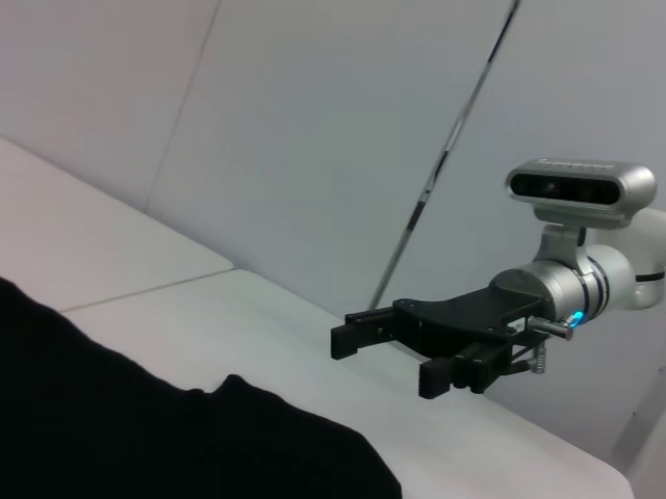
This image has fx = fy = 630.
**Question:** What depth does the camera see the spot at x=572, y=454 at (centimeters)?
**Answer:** 77.9

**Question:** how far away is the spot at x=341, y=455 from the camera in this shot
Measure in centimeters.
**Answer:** 52.6

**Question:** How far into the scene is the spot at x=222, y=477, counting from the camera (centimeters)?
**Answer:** 43.5

